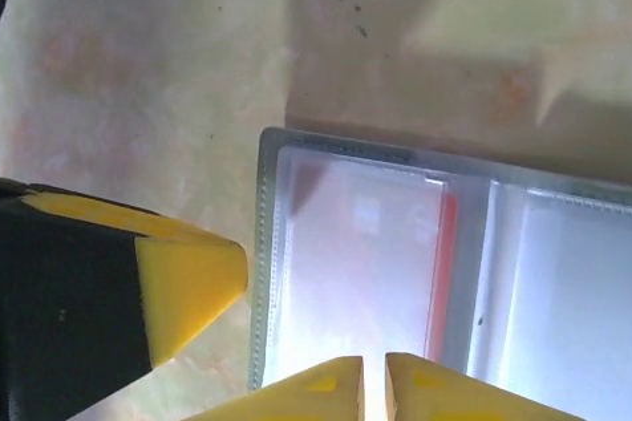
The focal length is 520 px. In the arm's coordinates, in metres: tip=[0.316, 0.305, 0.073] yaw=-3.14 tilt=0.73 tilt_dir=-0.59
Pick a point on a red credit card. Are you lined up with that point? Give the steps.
Red credit card: at (442, 263)
Spot straight below the gripper: (486, 309)
Offset right in the picture ≈ -0.012 m
Offset up in the picture ≈ 0.011 m
Picture right, in the arm's axes = (cos(yaw), sin(yaw)) = (cos(-3.14), sin(-3.14)) = (-1.000, -0.002)
Picture up, in the arm's axes = (-sin(yaw), cos(yaw)) = (0.002, -1.000)
Move = offset right × picture right + offset up × picture up = -0.012 × (-1.000, -0.002) + 0.011 × (0.002, -1.000) = (0.012, -0.011) m
New position = tip + move = (0.316, 0.305) + (0.012, -0.011) = (0.328, 0.294) m
Length of the move = √(0.012² + (-0.011)²) = 0.016 m
Lined up (within 0.02 m)? 0.016 < 0.02, so yes
